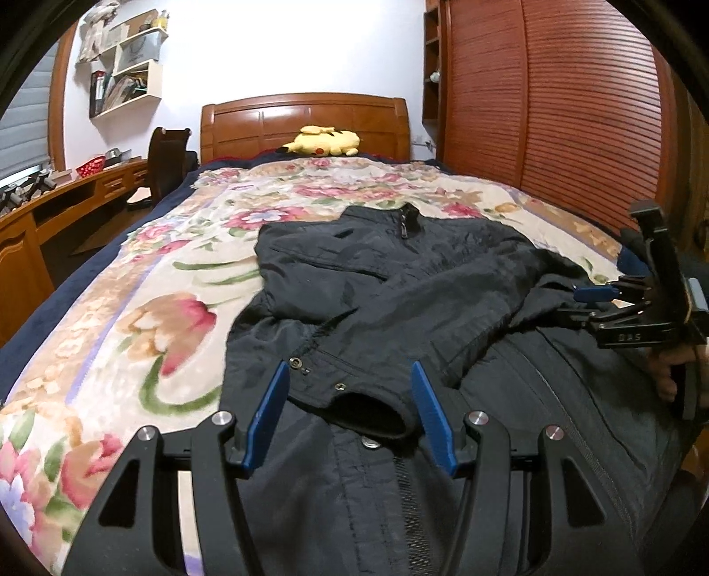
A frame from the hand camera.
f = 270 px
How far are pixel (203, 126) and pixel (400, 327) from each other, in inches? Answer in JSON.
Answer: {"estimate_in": 75.2}
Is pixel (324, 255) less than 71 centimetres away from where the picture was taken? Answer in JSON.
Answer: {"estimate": true}
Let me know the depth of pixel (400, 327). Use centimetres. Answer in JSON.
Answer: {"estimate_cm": 24.2}
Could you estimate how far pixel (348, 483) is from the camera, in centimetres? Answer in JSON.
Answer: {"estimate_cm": 12.9}
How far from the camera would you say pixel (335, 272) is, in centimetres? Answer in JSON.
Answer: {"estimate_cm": 32.4}
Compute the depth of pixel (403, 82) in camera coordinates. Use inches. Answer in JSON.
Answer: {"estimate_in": 61.7}
